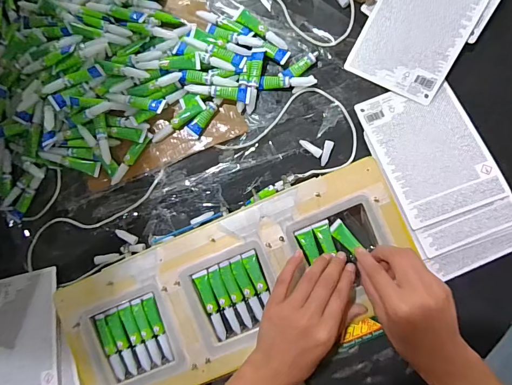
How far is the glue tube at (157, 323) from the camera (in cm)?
41.9
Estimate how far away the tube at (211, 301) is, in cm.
41.2
